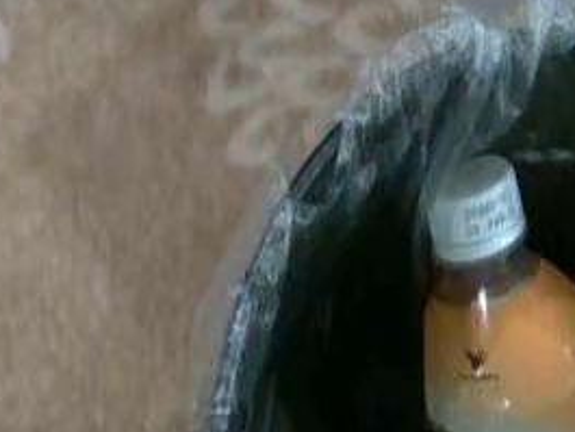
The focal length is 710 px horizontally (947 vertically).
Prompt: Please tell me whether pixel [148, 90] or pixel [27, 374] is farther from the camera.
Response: pixel [148, 90]

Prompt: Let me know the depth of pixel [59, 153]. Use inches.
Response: 20.8

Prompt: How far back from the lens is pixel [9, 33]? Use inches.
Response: 21.8

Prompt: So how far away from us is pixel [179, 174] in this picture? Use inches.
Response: 21.2

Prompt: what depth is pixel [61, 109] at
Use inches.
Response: 21.2

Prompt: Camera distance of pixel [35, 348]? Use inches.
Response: 18.9

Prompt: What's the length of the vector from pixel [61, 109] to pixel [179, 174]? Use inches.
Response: 4.0

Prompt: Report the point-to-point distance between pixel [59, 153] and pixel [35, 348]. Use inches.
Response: 4.6

